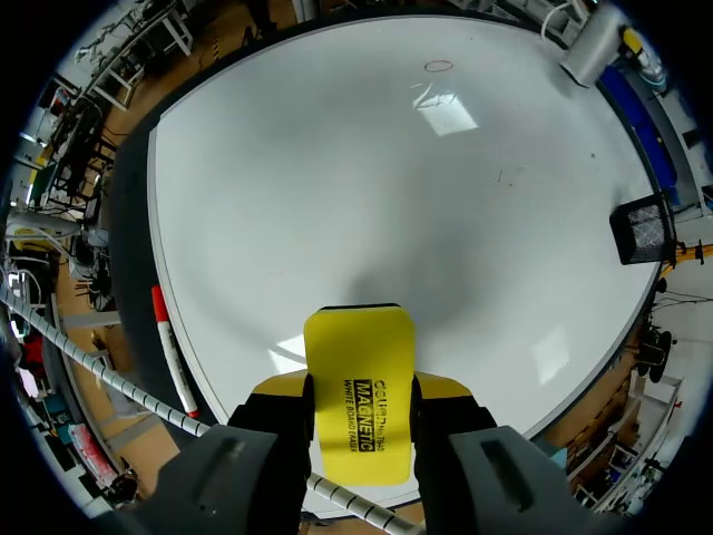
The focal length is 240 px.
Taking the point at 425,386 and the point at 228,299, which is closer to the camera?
the point at 425,386

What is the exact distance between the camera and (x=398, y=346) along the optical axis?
95 millimetres

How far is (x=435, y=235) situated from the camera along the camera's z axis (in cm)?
17.5

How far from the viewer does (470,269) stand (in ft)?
0.57

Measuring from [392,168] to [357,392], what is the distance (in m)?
0.17

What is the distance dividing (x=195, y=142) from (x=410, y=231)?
25.7 cm

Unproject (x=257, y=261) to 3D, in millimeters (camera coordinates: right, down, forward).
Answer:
(-84, -9, 177)

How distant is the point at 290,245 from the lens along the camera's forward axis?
0.18 metres

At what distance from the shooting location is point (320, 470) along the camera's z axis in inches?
6.30

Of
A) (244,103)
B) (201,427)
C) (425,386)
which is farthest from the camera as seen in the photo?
(244,103)

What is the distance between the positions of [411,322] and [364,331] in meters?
0.02

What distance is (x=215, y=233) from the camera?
17.9 centimetres

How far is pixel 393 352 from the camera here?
9.4 centimetres

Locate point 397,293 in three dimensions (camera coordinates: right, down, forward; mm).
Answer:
(26, 15, 173)

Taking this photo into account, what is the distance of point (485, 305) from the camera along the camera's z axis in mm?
171

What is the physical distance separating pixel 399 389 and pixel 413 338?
0.02 m

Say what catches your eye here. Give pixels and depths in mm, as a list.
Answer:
- whiteboard [390, 201]: 177 mm
- eraser [359, 380]: 94 mm

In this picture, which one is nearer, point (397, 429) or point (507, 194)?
point (397, 429)
